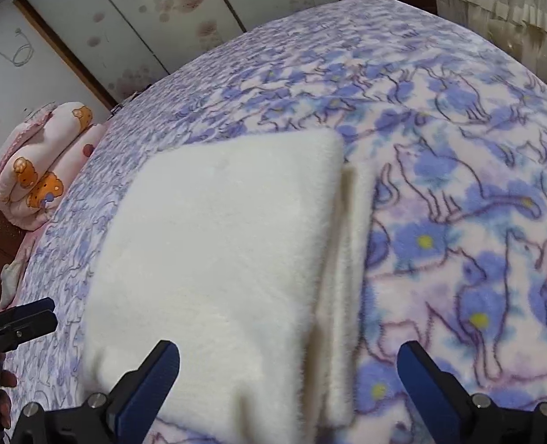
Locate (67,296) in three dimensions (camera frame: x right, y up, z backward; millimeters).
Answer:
(-446, -136, -443)

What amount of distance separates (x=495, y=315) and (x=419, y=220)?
0.099m

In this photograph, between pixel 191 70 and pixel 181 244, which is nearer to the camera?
pixel 181 244

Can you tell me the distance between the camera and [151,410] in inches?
2.90

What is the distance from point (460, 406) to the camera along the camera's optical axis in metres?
0.052

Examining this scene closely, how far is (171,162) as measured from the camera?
1.104ft

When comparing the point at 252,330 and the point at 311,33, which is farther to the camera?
the point at 311,33

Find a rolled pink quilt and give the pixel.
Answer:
[39, 168]

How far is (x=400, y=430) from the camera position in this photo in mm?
125

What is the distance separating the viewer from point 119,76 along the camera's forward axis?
1.880m

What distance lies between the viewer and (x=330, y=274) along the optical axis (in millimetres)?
188

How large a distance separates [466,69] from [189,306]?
18.28 inches

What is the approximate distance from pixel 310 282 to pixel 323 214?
52 millimetres

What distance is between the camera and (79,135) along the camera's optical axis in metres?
1.161

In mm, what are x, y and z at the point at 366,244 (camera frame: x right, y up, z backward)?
(76, -17, -214)

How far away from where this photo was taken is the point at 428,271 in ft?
0.580

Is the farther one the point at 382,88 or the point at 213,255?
the point at 382,88

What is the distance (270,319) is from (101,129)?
5.287 feet
